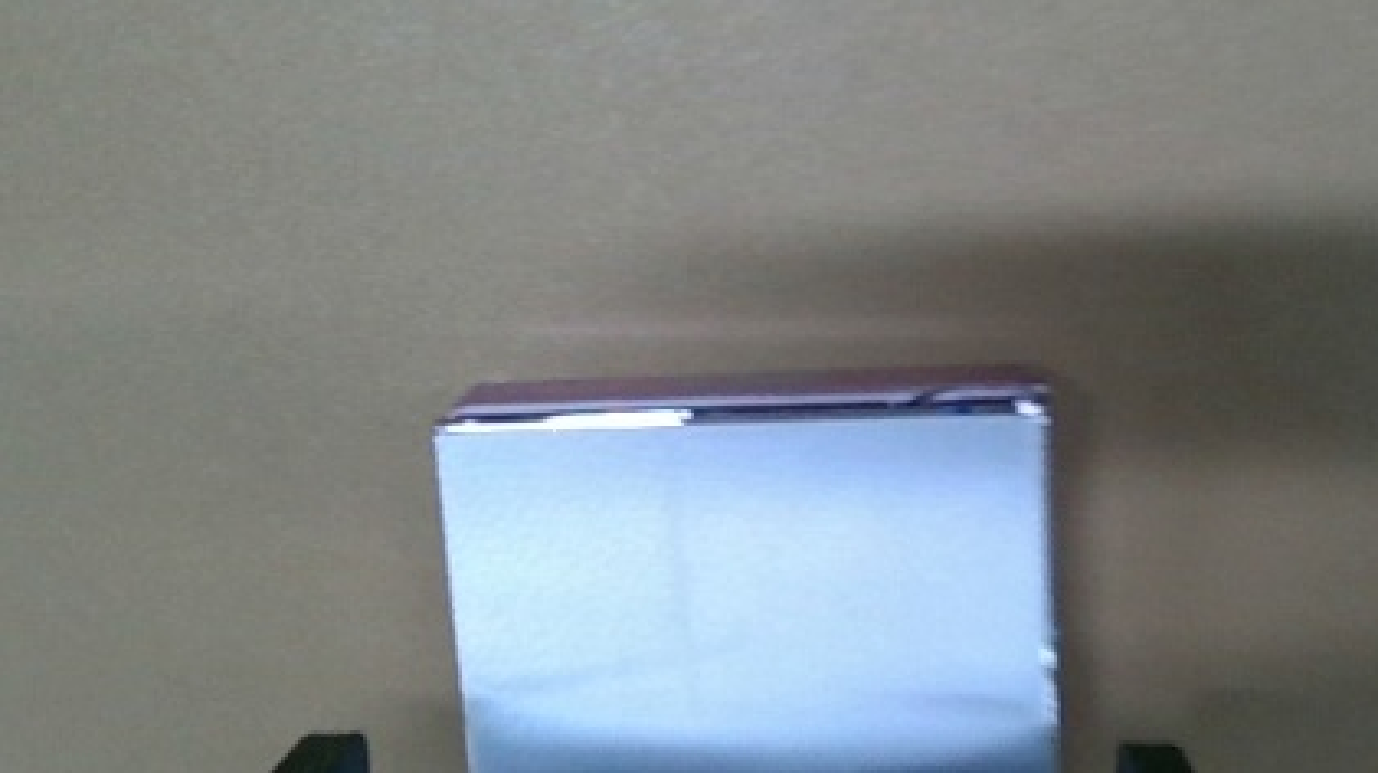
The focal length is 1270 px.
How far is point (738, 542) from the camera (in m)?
0.15
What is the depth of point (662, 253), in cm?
16.3
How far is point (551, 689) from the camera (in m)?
0.15
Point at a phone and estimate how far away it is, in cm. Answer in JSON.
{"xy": [754, 633], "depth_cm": 14.8}
